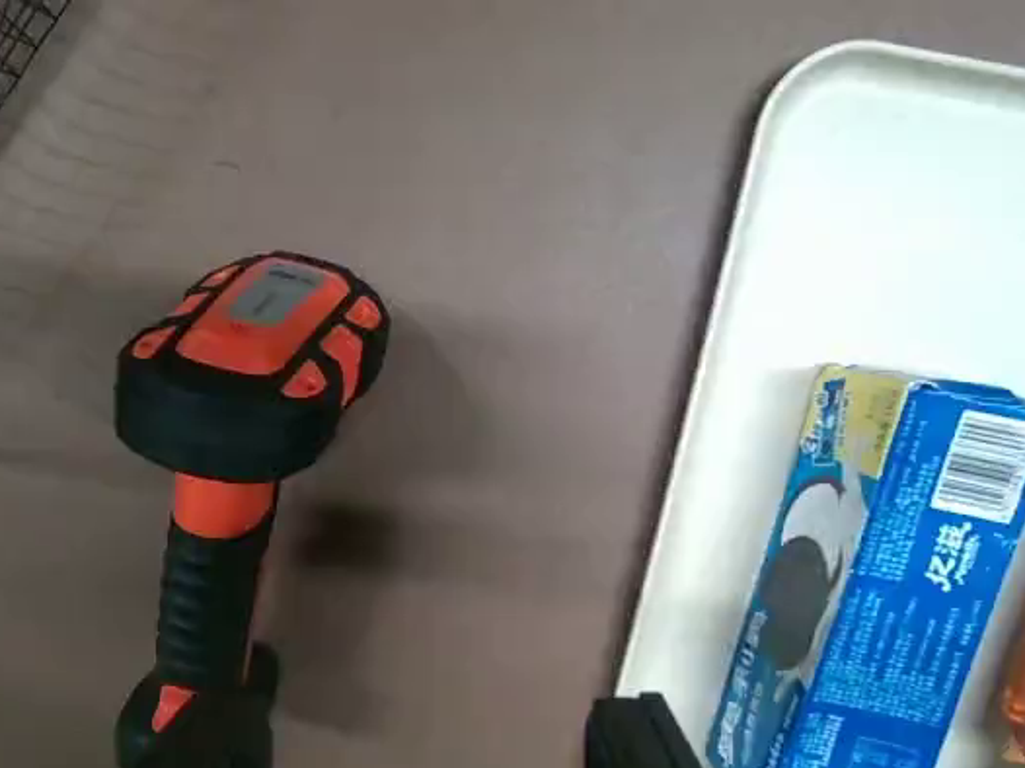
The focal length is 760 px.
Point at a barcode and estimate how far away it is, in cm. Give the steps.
Location: (992, 449)
Opposite edges: (970, 515), (1006, 418)
Size in the image = √((1006 - 970)² + (515 - 418)²) = 103 px
True size ≈ 3.3 cm
Depth = focal length · true size / size in the image = 760 · 3.3 / 103 = 24.3 cm
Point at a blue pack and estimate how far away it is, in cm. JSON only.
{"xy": [914, 478], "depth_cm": 24.6}
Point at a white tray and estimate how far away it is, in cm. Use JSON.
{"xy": [914, 229], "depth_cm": 28.1}
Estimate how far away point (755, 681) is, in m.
0.30
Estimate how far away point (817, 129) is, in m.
0.28
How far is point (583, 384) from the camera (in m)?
0.30
